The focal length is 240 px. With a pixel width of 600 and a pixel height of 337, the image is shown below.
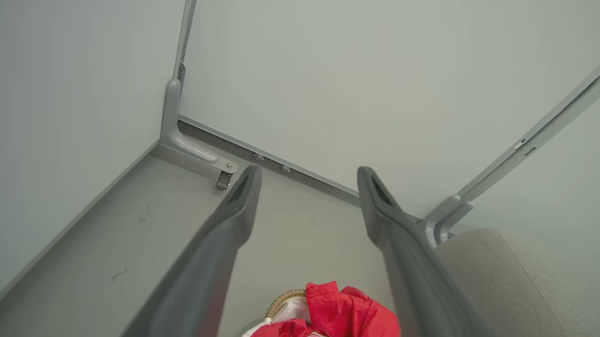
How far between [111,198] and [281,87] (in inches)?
17.77

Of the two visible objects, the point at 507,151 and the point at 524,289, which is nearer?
the point at 524,289

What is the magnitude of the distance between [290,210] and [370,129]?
1.065 feet

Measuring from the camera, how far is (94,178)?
0.382 metres

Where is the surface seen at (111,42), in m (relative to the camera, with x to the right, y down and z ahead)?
(-0.234, -0.157, 0.287)

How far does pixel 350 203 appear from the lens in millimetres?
871

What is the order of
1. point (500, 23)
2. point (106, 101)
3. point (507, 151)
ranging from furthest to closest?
point (507, 151), point (500, 23), point (106, 101)

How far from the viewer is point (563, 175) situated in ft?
2.333

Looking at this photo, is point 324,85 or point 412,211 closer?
point 324,85

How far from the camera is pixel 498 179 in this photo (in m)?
0.744

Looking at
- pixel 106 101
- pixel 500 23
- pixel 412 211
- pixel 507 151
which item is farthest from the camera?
pixel 412 211

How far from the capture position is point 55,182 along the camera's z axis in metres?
0.300

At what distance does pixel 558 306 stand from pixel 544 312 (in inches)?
1.18

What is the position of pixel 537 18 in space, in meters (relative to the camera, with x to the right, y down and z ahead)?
(0.506, -0.320, 0.470)

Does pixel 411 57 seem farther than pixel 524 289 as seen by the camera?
Yes

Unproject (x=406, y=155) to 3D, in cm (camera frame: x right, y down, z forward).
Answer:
(31.4, -3.7, 71.1)

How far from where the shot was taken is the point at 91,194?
15.47 inches

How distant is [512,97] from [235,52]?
0.699m

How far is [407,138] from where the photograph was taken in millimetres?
675

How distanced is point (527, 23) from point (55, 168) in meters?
0.872

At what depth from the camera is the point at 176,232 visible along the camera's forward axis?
520 mm

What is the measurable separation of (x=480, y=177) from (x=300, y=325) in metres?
0.711

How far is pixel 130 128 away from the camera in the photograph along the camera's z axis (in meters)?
0.423
